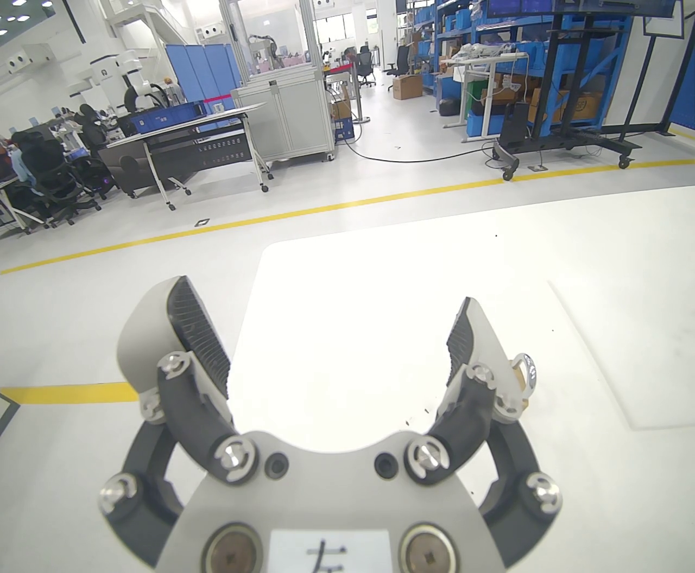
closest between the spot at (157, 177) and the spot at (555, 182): the spot at (555, 182)
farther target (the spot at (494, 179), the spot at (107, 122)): the spot at (107, 122)
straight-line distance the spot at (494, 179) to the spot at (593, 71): 1.39 meters
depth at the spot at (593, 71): 1.96 meters
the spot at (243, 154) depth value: 2.50 meters
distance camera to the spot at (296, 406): 0.28 meters
